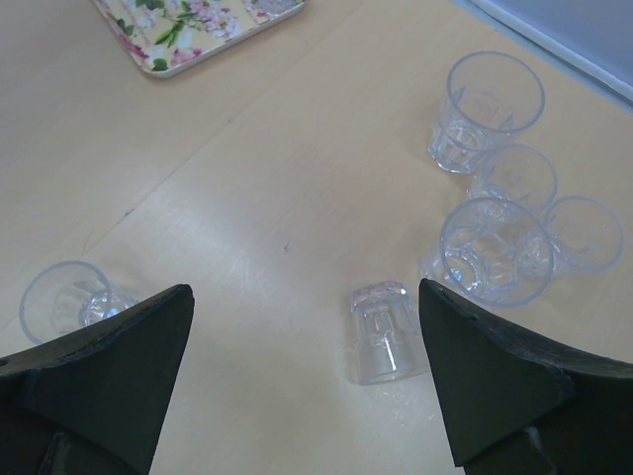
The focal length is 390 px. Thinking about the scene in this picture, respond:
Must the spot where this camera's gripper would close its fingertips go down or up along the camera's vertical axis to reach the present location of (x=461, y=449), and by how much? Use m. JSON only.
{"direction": "down", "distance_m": 0.038}

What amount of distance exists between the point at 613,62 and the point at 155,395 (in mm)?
568

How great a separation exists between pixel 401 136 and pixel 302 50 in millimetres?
153

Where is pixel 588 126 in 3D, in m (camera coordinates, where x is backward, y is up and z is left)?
(-0.425, 0.126, -0.297)

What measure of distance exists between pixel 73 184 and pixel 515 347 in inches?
16.64

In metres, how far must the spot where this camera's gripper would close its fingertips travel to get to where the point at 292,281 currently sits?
0.213

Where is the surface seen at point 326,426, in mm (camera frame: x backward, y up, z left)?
(-323, -154, -7)

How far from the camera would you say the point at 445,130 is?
36.1 centimetres

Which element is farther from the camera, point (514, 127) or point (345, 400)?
point (514, 127)

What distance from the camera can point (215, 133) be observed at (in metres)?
0.407

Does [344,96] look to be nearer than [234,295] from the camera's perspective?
No

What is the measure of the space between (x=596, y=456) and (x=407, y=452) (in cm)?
29.8

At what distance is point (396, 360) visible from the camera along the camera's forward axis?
0.341m

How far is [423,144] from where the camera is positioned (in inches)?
16.15

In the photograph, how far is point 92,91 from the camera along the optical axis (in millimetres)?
418

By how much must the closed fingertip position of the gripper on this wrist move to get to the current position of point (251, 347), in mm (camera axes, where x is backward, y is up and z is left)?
(-192, -74, 53)

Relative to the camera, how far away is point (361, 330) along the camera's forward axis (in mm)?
348

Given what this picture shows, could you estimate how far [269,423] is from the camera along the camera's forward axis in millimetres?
323

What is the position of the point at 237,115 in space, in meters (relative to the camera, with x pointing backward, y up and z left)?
(-0.415, 0.133, 0.086)

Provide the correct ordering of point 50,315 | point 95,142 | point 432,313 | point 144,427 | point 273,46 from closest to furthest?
point 144,427, point 432,313, point 50,315, point 95,142, point 273,46

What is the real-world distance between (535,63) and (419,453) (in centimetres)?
43.6

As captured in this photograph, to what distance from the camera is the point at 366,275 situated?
14.34 inches

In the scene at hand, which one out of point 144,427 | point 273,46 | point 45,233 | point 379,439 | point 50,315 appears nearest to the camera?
point 144,427

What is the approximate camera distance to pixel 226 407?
1.068ft

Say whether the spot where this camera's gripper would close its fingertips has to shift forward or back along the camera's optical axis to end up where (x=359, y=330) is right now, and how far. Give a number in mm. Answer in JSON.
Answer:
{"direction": "forward", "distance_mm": 199}

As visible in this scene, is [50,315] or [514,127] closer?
[50,315]

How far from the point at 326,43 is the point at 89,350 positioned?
447 mm
